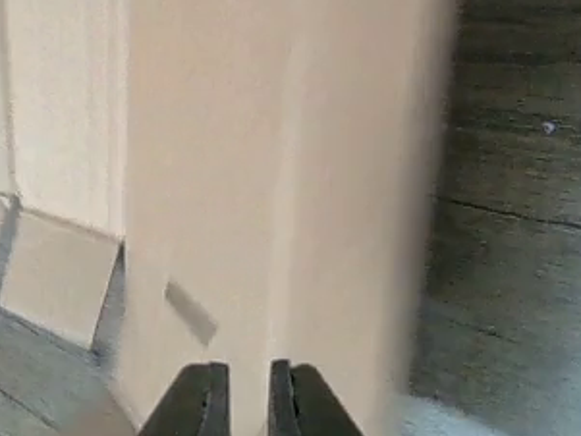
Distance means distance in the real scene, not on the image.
What is the Euclidean distance between the point at (307, 122) and the point at (26, 188)?
Answer:
approximately 12.6 centimeters
Judging from the image, how far is the point at (10, 371) from the point at (91, 290)?
Answer:
approximately 10.5 centimeters
Which one is less deep in the scene, the point at (83, 367) or the point at (414, 396)?
Answer:
the point at (414, 396)
What's the distance between the point at (186, 234) and the point at (83, 367)?
Answer:
approximately 10.3 centimeters
Check whether the distance from the camera to the point at (186, 234) exceeds 10 centimeters.
Answer:
yes
